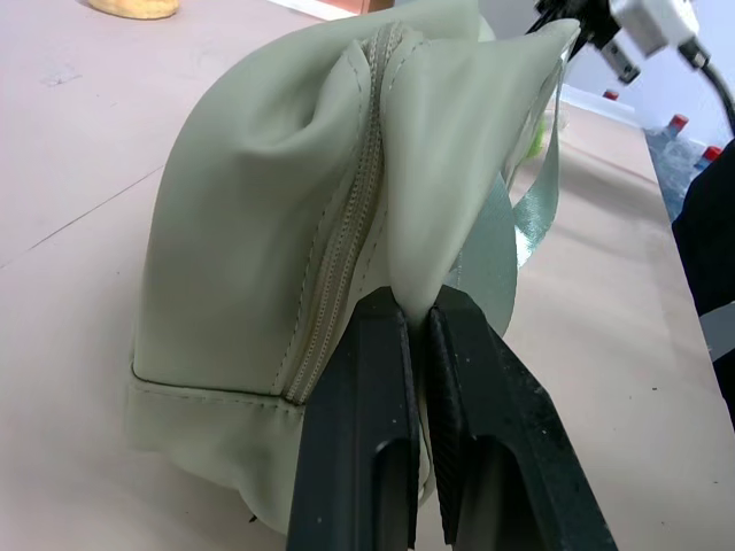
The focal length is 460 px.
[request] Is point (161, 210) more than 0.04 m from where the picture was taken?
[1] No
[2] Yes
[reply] [2] Yes
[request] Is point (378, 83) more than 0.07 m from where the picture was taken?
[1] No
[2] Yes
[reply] [2] Yes
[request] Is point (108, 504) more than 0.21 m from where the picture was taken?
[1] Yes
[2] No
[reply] [2] No
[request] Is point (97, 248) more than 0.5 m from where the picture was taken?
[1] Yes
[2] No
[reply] [2] No
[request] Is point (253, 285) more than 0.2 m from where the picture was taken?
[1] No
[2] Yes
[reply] [1] No
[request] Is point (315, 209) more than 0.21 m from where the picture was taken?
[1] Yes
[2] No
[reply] [2] No
